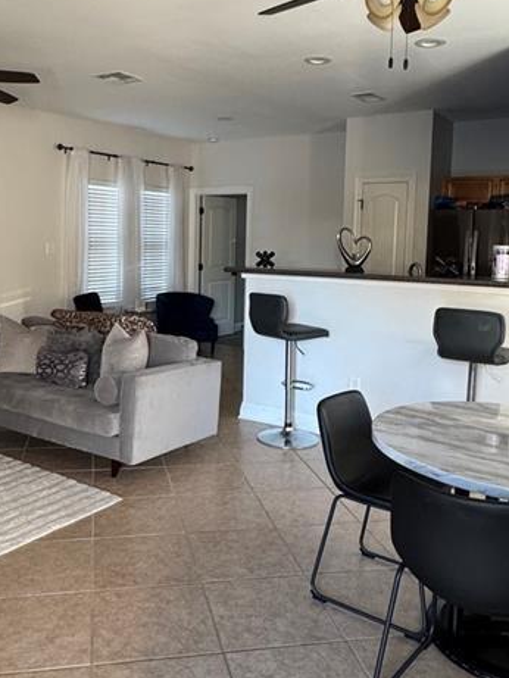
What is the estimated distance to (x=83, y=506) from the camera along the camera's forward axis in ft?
11.3

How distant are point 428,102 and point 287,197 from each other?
2413 mm

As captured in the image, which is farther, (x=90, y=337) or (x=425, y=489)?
(x=90, y=337)

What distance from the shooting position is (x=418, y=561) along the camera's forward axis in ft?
6.46

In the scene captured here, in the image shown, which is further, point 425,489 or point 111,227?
point 111,227

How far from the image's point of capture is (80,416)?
3806 millimetres

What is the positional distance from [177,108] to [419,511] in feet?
16.8

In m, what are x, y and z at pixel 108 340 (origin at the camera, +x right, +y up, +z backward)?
(-1.00, 0.00, -4.05)

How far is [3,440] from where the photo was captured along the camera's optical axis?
441 centimetres

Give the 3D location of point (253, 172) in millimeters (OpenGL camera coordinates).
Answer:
(-17, 2242, -7976)

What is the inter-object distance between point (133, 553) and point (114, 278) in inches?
184

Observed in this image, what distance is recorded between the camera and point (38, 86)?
5053 millimetres

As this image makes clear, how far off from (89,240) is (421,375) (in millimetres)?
4084

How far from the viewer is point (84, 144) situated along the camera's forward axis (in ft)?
21.8

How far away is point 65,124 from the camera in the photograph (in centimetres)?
638

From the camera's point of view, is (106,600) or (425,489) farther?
(106,600)

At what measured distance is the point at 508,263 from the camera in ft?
13.8

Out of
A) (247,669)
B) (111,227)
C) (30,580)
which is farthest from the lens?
(111,227)

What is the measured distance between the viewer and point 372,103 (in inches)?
227

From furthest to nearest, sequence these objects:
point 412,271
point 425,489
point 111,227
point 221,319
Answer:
point 221,319
point 111,227
point 412,271
point 425,489

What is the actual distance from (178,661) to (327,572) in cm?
89

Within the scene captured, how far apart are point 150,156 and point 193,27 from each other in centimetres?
414

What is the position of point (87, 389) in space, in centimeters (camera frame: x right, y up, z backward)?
(-117, -34, -418)
